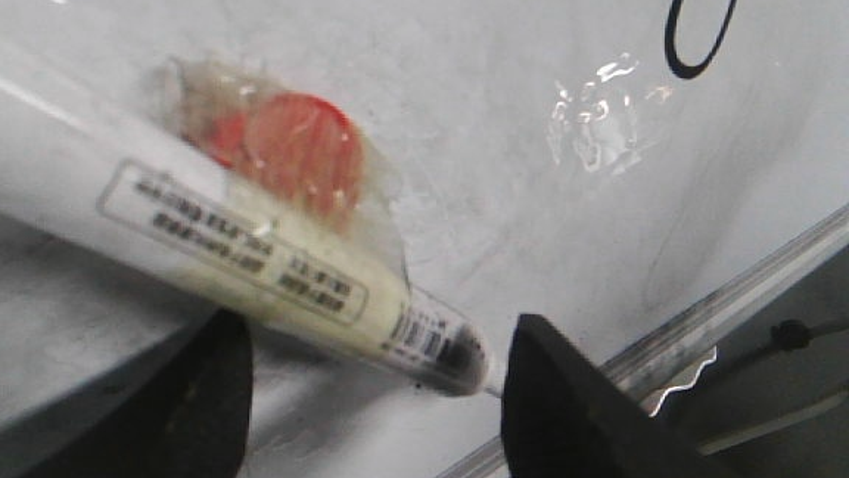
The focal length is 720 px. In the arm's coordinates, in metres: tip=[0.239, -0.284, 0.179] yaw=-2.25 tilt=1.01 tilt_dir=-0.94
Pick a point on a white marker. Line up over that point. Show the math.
White marker: pixel (5, 133)
Spot straight below the gripper: (375, 361)
Offset right in the image ≈ -0.056 m
Offset up in the image ≈ 0.002 m
Image right, in the arm's axes = (cos(yaw), sin(yaw)) = (cos(-2.25), sin(-2.25)) = (-0.628, -0.778)
Image up, in the arm's axes = (-sin(yaw), cos(yaw)) = (0.778, -0.628)
Move = offset right × image right + offset up × image up = -0.056 × (-0.628, -0.778) + 0.002 × (0.778, -0.628) = (0.037, 0.042) m
Target = tip + move = (0.239, -0.284) + (0.037, 0.042) = (0.276, -0.242) m
Distance to move = √(0.037² + 0.042²) = 0.056 m
Already lined up (within 0.02 m)? 0.056 ≥ 0.02, so no
